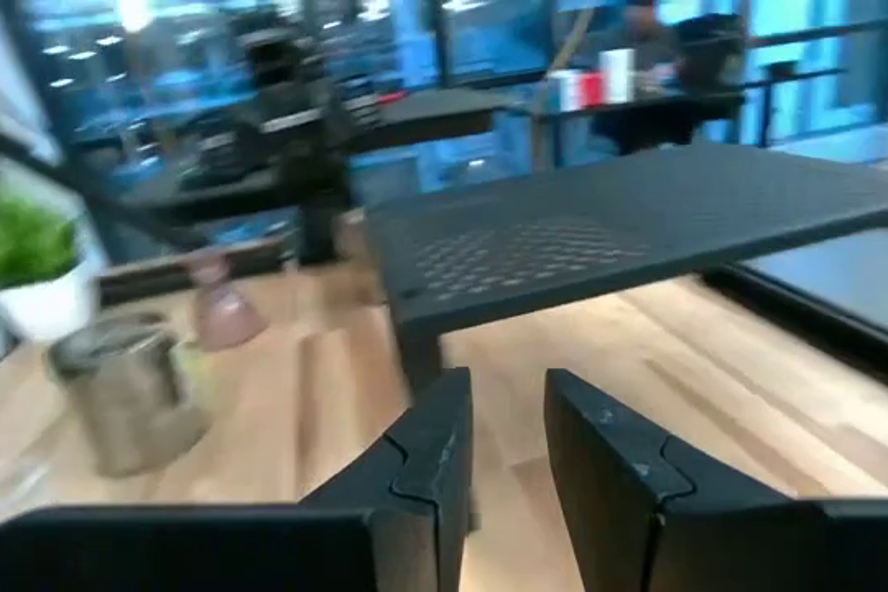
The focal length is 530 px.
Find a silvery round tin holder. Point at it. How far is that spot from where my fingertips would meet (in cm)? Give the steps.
Where the fingertips would meet: at (516, 388), depth ≈ 10.9 cm
Silvery round tin holder: at (129, 377), depth ≈ 34.7 cm
Ahead = object depth - fingertip depth = 34.7 - 10.9 = 23.8 cm
Right of the fingertips ≈ -23.1 cm
Down from the fingertips ≈ 3.4 cm
Distance = sqrt(ahead^2 + right^2 + down^2) = sqrt(23.8^2 + (-23.1)^2 + 3.4^2) = 33.3 cm
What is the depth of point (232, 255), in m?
0.738
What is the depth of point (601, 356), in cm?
43.5
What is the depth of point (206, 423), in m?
0.409
